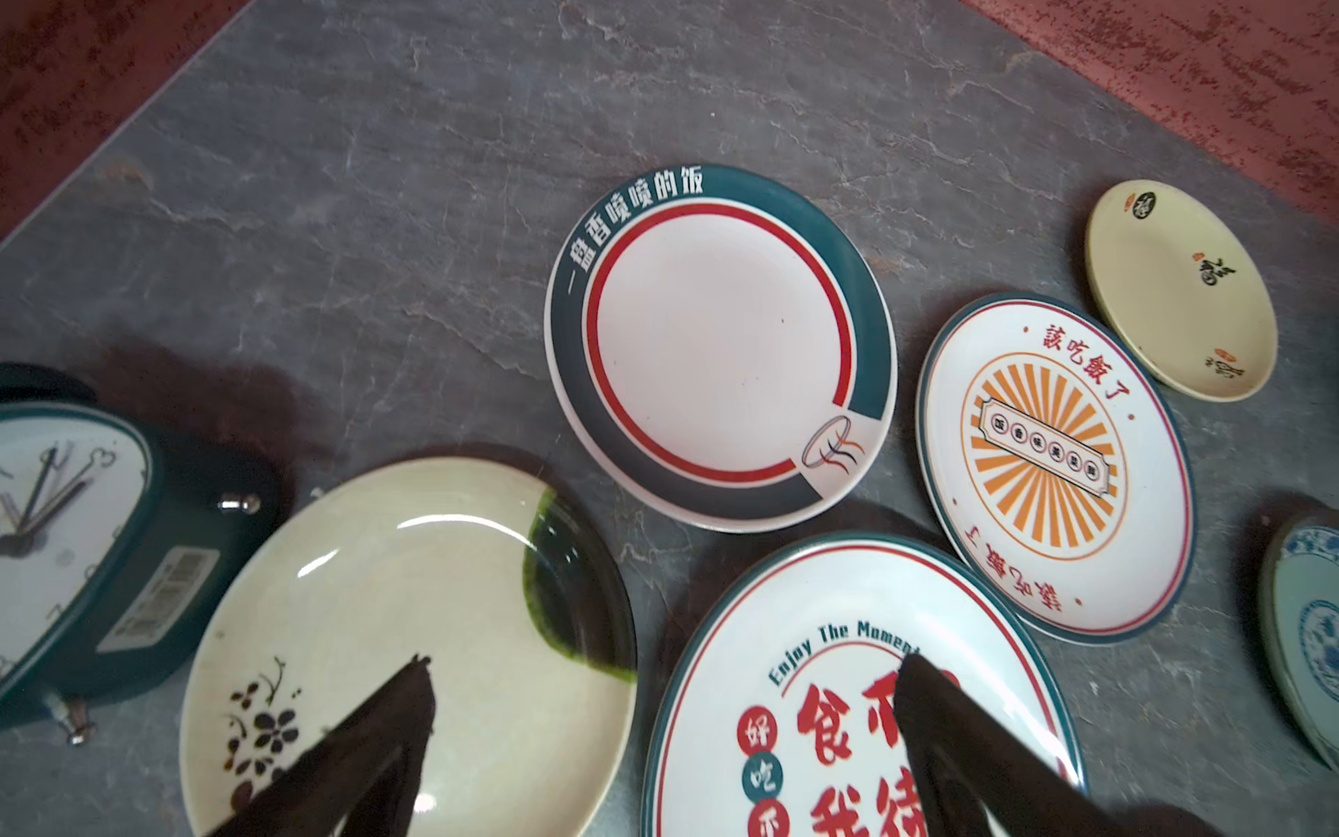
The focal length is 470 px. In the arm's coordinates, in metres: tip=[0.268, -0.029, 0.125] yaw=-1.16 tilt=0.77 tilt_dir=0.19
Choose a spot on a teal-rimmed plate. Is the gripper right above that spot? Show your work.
Teal-rimmed plate: pixel (718, 326)
Going straight down, the gripper lands at: (607, 625)
Error right in the image ≈ 0.056 m
Error up in the image ≈ 0.135 m
Image right, in the arm's axes = (cos(yaw), sin(yaw)) = (cos(-1.16), sin(-1.16)) = (0.399, -0.917)
Image up, in the arm's axes = (-sin(yaw), cos(yaw)) = (0.917, 0.399)
Move = error right × image right + error up × image up = 0.056 × (0.399, -0.917) + 0.135 × (0.917, 0.399) = (0.146, 0.003) m
New position = tip + move = (0.268, -0.029) + (0.146, 0.003) = (0.414, -0.026) m
Length of the move = √(0.146² + 0.003²) = 0.146 m
Lined up (within 0.02 m)? 0.146 ≥ 0.02, so no
